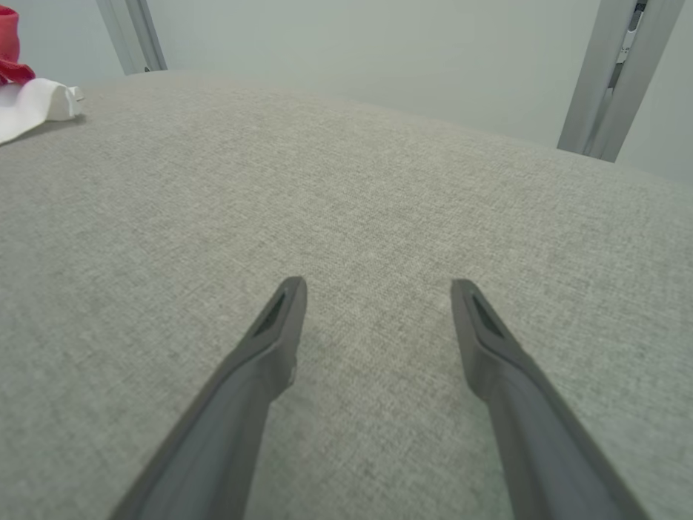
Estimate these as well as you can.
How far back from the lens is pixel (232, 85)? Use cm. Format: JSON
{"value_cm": 33.8}
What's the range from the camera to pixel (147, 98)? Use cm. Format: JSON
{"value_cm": 32.1}
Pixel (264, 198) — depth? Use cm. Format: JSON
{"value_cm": 17.4}
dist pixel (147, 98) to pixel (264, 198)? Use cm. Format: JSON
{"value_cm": 22.8}
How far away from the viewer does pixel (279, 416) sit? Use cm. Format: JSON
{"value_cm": 9.5}
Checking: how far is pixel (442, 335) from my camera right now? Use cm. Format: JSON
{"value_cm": 10.9}
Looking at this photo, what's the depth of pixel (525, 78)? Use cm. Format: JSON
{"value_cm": 46.7}
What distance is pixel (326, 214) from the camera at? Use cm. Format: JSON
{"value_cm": 16.1}
